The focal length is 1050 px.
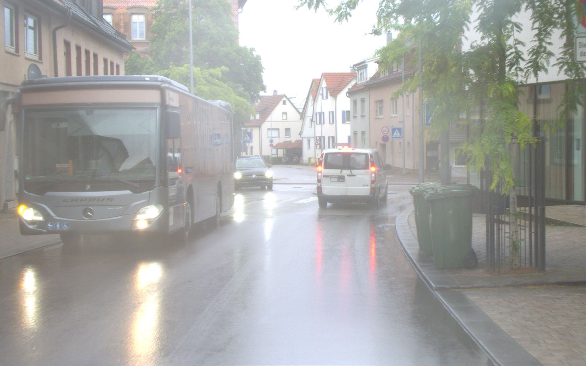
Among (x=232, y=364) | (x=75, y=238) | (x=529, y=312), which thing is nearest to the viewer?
(x=232, y=364)

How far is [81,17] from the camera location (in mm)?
35028

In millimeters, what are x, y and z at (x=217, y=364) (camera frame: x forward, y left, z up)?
(7876, 555, -1386)

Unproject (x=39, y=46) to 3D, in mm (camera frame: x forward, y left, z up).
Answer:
(31131, 7486, 3921)

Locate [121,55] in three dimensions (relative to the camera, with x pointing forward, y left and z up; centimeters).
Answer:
(4577, 742, 537)

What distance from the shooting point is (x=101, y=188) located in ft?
56.4

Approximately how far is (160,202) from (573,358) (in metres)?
10.3

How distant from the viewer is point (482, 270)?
13.5 m

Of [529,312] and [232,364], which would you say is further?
[529,312]

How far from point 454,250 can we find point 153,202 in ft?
18.5

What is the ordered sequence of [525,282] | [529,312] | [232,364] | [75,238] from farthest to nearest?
[75,238], [525,282], [529,312], [232,364]

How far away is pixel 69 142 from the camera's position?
56.4 ft

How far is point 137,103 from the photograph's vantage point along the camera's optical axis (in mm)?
17481

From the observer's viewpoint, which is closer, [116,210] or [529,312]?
[529,312]

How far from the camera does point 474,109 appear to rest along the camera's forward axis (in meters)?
12.9

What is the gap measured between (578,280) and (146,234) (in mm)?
7479

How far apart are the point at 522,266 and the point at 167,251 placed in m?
6.64

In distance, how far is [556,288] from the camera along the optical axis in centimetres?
1210

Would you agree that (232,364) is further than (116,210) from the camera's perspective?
No

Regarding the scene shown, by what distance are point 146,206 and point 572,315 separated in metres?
8.69

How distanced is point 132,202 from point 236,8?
48.2 m

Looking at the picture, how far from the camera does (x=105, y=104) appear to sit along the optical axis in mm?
17513

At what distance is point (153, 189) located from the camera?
1723 cm
